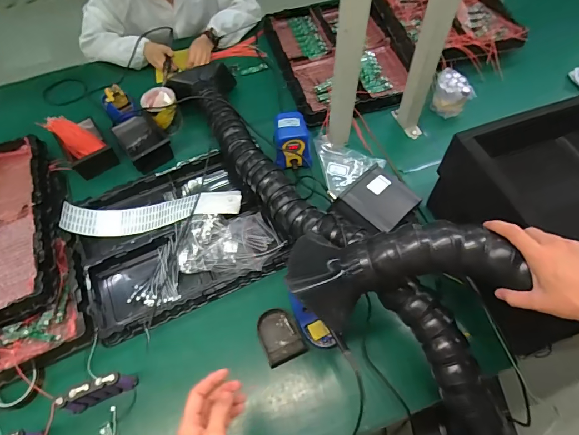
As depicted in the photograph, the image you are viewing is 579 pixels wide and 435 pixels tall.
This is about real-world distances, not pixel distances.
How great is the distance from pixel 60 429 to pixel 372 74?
1.19m

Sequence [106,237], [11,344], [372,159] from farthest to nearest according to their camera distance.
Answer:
[372,159], [106,237], [11,344]

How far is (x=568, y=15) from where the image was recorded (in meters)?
1.72

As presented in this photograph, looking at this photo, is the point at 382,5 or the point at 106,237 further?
the point at 382,5

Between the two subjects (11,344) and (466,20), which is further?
(466,20)

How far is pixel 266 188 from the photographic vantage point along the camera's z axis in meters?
0.80

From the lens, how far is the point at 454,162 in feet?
2.40

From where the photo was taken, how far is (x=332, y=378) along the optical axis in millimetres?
726

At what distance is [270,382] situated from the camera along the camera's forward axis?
2.423 feet

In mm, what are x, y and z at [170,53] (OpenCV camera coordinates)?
(-369, -509, 1153)

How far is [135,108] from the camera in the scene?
105.9 centimetres

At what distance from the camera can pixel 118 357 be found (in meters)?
0.76

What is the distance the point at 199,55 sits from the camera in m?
1.18

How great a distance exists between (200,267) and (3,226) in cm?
47.2

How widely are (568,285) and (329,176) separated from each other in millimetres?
621

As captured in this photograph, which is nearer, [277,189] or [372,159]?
[277,189]

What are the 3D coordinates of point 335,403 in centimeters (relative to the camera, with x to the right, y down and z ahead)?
(8.7, 35.4, 70.9)

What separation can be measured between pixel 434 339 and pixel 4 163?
3.616ft

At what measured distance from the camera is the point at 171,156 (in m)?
1.01

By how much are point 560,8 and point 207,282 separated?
2083mm

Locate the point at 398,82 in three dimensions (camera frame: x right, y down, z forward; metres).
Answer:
(0.344, -0.426, 1.178)

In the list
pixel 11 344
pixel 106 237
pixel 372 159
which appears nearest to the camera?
pixel 11 344

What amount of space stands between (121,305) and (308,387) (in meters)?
0.44
